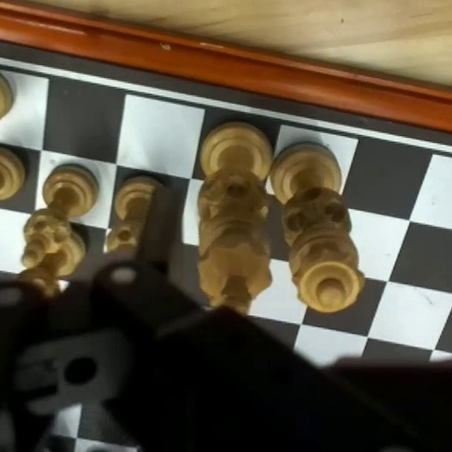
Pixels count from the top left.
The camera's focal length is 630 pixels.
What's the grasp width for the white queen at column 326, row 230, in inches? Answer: 1.1
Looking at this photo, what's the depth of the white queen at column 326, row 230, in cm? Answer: 24.8
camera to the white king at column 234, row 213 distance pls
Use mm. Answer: 247
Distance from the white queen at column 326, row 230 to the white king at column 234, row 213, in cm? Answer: 3.7
